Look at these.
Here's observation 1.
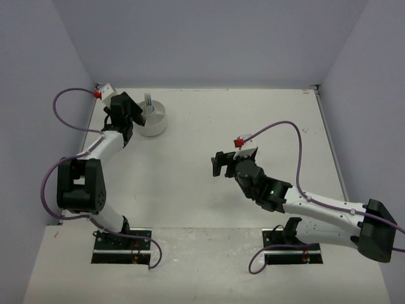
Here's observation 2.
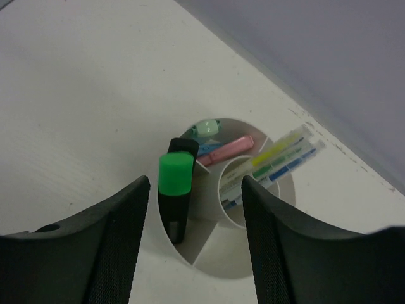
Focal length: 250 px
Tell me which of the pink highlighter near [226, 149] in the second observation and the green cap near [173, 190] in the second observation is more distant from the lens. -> The pink highlighter.
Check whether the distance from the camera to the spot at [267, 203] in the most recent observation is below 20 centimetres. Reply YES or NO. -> YES.
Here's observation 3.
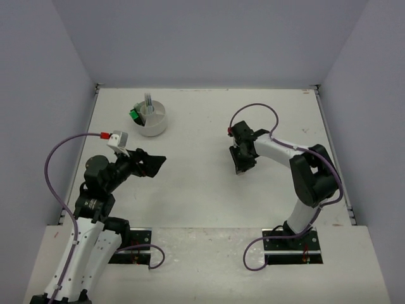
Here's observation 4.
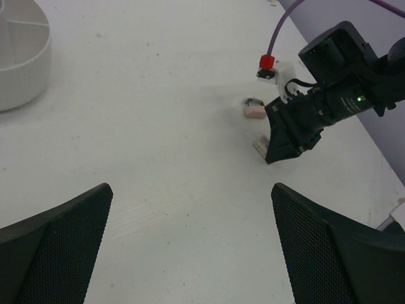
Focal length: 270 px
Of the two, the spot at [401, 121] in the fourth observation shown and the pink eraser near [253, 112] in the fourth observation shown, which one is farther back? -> The spot at [401, 121] in the fourth observation shown.
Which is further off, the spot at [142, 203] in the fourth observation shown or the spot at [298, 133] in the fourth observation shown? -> The spot at [298, 133] in the fourth observation shown.
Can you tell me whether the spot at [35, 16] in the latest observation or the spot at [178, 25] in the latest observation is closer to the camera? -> The spot at [35, 16] in the latest observation.
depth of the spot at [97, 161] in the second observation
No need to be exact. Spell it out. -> Twenty-seven centimetres.
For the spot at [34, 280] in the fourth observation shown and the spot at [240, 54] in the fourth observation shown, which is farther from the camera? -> The spot at [240, 54] in the fourth observation shown.
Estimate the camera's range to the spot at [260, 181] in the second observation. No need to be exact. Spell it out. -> Twenty-one centimetres.
